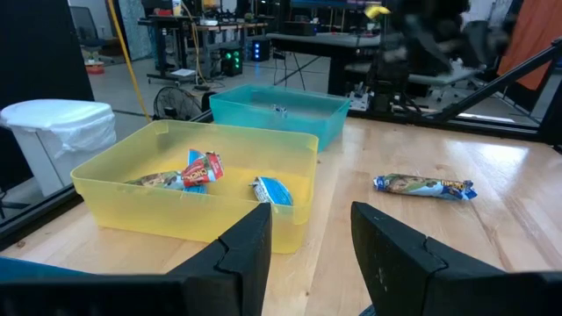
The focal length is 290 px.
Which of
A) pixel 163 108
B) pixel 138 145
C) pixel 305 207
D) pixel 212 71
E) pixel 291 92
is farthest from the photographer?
pixel 212 71

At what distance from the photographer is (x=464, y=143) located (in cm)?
61.4

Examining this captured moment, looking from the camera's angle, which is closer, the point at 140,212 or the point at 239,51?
the point at 140,212

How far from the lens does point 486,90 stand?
63.5cm

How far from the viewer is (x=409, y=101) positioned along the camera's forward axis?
72.7 centimetres

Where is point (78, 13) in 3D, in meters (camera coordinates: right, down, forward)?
(-3.402, -2.452, 4.679)

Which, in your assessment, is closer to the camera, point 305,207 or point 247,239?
point 247,239

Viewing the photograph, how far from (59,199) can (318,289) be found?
322mm

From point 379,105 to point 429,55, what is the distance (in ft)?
0.92

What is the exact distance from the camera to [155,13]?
353.9 cm

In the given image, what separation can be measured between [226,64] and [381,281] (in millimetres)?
4539

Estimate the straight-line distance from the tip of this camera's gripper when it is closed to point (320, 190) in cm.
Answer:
32.2

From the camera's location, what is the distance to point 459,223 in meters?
0.37

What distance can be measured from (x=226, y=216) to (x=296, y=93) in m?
0.48

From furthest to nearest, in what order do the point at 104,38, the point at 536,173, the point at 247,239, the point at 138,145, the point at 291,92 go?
the point at 104,38, the point at 291,92, the point at 536,173, the point at 138,145, the point at 247,239

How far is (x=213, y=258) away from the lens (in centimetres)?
6.4

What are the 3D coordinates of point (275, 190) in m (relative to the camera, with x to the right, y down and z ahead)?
(-0.010, 0.038, 0.376)

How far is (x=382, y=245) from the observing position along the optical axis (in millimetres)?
79

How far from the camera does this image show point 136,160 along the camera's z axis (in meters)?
0.41

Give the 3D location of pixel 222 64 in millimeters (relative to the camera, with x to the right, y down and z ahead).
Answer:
(-911, -1452, 4272)

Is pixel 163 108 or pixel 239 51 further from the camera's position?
pixel 239 51

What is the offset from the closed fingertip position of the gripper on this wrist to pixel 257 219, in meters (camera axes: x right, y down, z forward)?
(-0.018, -0.001, -0.021)

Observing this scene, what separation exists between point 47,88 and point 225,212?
7.179 ft

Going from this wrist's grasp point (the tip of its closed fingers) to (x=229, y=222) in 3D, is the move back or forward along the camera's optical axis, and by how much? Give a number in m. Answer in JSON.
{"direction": "forward", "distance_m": 0.182}

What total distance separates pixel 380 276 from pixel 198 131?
0.41 meters

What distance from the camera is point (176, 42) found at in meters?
3.84

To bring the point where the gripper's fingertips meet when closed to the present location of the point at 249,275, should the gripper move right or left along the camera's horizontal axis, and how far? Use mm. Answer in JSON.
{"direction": "left", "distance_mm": 18}
